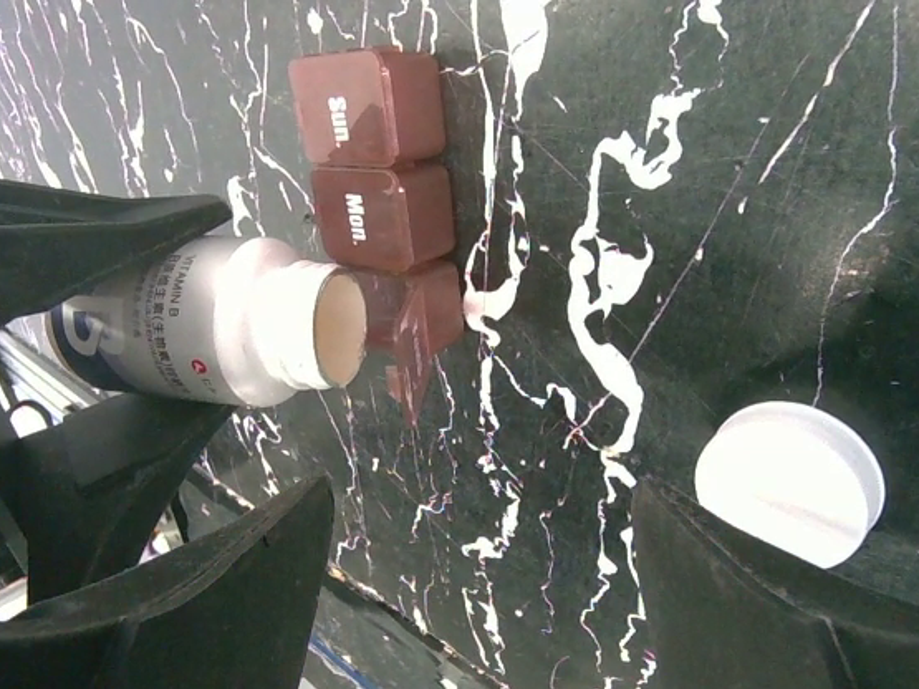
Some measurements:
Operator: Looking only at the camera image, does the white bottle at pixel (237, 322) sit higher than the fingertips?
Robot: Yes
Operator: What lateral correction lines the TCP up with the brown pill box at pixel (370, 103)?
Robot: Left by 0.028 m
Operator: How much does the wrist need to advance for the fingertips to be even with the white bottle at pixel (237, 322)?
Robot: 0.047 m
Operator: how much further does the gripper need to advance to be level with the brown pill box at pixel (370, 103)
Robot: 0.083 m
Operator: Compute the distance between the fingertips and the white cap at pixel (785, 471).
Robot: 0.068 m
